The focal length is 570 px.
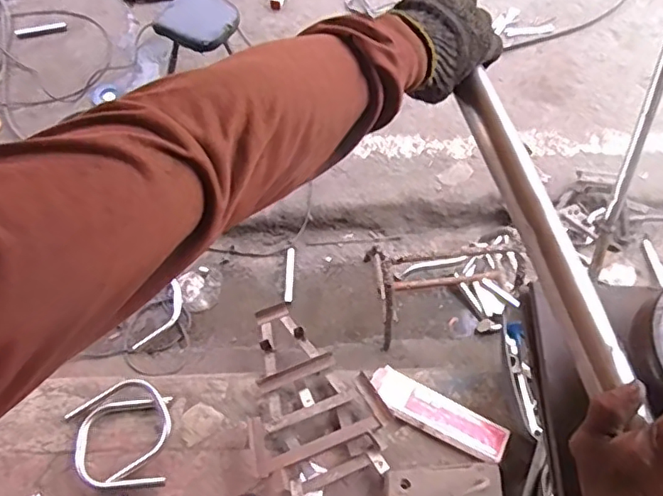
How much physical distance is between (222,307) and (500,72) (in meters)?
1.169

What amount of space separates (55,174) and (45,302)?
52 millimetres

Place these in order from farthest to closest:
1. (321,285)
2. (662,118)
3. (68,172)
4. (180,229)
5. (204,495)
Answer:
1. (662,118)
2. (321,285)
3. (204,495)
4. (180,229)
5. (68,172)

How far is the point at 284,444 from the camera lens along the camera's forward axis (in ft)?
4.385

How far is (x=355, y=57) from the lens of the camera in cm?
38.8

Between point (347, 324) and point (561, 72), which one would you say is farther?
point (561, 72)

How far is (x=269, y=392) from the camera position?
53.03 inches

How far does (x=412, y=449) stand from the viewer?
1331mm

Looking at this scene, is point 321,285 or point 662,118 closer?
point 321,285

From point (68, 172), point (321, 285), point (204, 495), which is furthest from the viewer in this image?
point (321, 285)

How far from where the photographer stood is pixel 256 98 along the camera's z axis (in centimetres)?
30.9

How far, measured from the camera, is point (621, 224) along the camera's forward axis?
1.690 metres

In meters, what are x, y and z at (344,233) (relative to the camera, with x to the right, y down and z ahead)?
(0.038, -0.045, 1.702)

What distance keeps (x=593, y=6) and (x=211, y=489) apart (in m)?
2.038

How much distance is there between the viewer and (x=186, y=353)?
1.554 metres

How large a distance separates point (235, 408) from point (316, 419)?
0.650 feet

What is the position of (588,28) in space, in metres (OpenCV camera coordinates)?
(0.918, -0.786, 2.035)

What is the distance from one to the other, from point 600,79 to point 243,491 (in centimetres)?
171.0

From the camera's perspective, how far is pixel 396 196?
1.715 meters

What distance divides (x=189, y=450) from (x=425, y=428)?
1.798ft

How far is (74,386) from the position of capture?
1.388m

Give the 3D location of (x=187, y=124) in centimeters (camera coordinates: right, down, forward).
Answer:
(-7.2, -6.2, 28.3)

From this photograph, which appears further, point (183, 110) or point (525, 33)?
point (525, 33)
